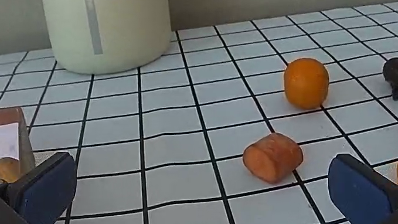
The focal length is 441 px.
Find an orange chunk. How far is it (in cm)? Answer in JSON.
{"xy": [273, 157], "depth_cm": 24.6}
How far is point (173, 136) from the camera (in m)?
0.321
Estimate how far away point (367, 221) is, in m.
0.112
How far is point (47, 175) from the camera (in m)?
0.119
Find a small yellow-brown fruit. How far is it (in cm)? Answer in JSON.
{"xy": [5, 167], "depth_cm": 24.6}
